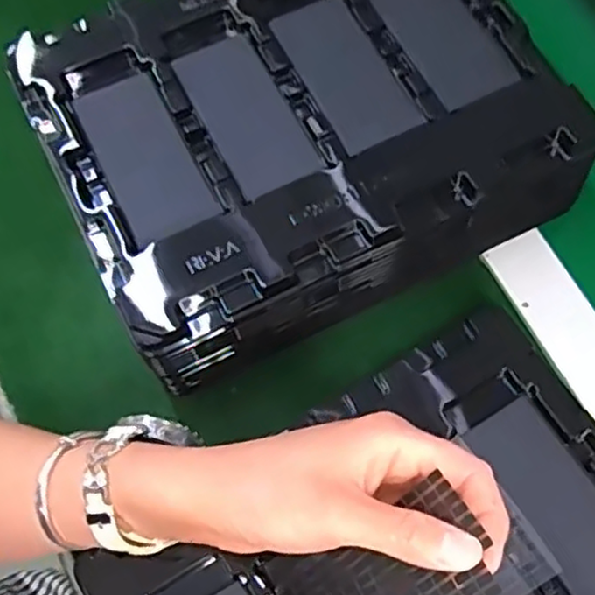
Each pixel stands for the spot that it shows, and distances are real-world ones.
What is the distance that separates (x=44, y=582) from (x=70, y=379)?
184mm

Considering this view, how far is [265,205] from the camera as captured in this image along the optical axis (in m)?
0.385

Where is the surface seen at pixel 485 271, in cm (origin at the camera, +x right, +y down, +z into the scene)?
(11.8, -1.4, 43.4)

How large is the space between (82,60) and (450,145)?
22.1 centimetres

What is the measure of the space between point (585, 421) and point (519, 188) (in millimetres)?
136

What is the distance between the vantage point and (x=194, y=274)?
0.361 metres

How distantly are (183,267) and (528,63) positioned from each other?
0.744 ft

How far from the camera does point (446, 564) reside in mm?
255

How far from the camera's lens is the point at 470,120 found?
0.399m

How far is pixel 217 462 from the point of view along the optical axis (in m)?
0.291

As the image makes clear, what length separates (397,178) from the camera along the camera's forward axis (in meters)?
0.380

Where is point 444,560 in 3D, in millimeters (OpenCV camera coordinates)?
(58, 103, 255)

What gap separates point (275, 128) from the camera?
1.527 ft

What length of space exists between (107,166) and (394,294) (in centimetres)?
18.7

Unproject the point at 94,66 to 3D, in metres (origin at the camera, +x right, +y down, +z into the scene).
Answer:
(-0.116, -0.130, 0.442)

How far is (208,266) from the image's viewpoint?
36.3 cm

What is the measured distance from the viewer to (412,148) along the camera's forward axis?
1.283ft

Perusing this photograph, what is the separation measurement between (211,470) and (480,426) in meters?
0.164
